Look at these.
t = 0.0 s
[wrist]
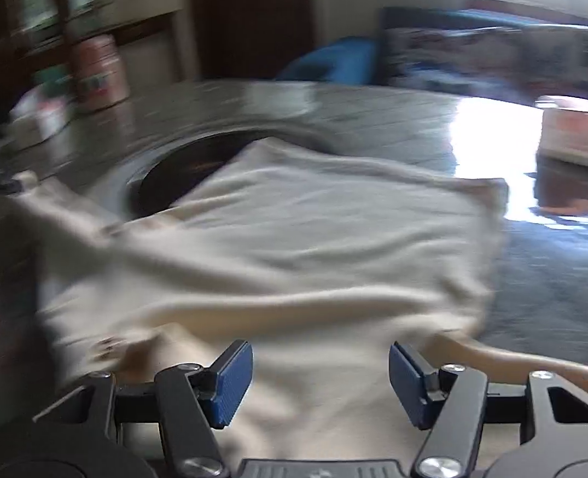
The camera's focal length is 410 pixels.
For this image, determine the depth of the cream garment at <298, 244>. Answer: 12.0 in
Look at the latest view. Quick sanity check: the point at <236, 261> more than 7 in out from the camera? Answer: yes
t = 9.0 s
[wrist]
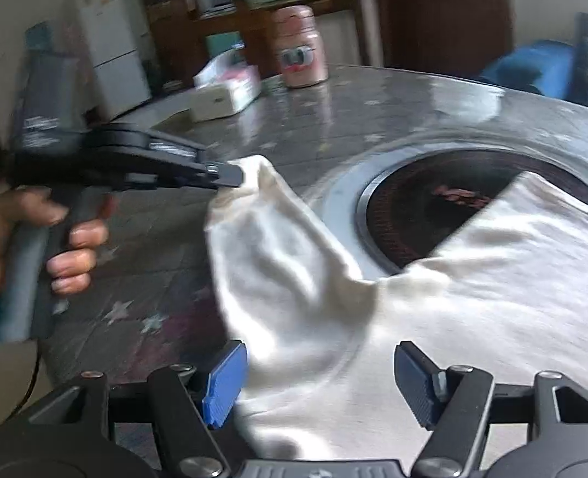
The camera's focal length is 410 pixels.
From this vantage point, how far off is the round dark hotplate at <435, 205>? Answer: 13.2 in
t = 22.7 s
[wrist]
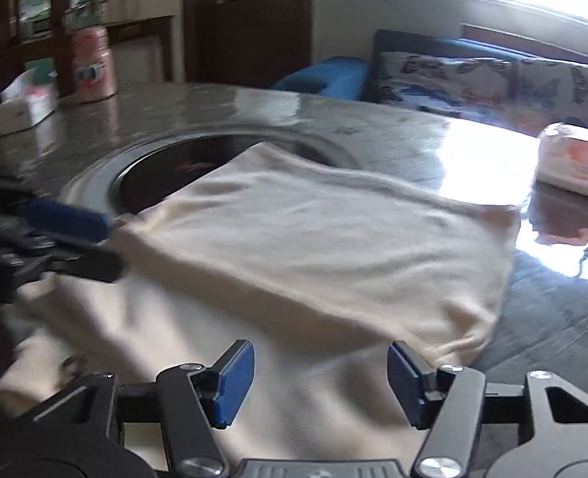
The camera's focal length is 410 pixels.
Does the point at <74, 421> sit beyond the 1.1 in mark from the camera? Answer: yes
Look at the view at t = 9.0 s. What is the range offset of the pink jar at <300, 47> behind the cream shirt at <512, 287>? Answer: 16.8 in
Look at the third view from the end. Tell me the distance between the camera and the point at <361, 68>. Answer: 61.0 in
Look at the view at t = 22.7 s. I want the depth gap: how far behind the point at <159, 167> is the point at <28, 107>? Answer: 5.8 in
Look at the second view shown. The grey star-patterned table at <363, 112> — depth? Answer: 21.3 in
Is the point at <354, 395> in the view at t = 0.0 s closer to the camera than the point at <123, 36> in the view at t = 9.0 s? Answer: yes
